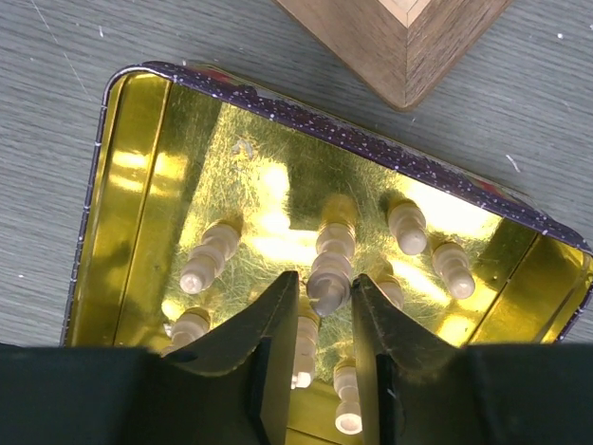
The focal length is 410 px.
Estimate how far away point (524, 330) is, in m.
0.17
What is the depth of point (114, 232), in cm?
16.4
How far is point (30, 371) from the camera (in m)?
0.03
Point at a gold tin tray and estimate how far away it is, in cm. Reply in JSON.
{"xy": [216, 152], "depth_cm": 17.7}
